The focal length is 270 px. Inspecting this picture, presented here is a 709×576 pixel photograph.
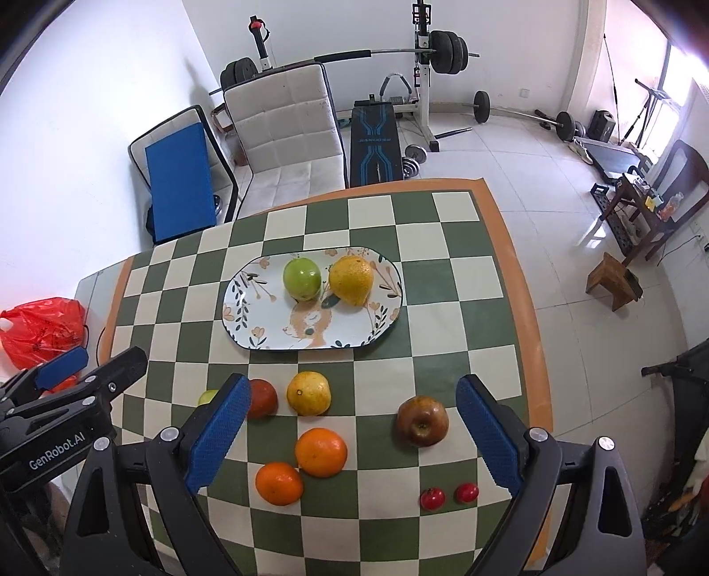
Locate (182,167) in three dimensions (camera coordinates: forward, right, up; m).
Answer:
(0.826, -0.664, 0.524)

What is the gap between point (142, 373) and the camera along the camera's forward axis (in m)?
0.125

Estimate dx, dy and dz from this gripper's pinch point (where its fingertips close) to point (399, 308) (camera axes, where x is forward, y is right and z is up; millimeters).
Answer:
(236, 63, 26)

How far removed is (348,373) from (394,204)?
0.311 metres

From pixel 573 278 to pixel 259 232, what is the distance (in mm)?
1494

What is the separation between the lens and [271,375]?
38.0cm

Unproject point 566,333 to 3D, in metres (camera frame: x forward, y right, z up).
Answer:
(1.004, 1.020, -0.154)

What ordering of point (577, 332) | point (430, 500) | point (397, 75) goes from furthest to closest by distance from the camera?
point (397, 75)
point (577, 332)
point (430, 500)

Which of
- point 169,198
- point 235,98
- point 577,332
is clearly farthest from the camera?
point 577,332

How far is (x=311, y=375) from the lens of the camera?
1.088 feet

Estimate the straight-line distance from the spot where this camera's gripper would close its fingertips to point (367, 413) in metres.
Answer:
0.242

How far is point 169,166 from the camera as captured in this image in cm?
81.8

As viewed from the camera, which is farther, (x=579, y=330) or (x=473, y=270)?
(x=579, y=330)

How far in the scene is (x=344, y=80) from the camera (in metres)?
1.547

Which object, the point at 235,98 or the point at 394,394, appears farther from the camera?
the point at 235,98

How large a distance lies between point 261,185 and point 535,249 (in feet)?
4.520

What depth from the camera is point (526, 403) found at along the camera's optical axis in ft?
1.018

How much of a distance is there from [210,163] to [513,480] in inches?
49.68

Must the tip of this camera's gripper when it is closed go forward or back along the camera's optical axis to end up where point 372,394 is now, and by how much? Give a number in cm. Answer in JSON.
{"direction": "forward", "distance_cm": 22.3}

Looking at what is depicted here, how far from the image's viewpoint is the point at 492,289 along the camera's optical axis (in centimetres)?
38.8

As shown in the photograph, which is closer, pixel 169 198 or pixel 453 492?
pixel 453 492

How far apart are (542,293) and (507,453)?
136.7 centimetres

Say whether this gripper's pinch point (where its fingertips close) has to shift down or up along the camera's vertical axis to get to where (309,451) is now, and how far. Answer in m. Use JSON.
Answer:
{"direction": "down", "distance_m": 0.142}

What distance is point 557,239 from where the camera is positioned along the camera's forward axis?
1209 millimetres

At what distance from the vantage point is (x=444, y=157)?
1.566m

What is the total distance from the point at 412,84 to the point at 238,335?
212.2 centimetres

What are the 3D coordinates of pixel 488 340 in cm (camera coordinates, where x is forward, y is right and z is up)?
(35.8, 19.8, -5.6)
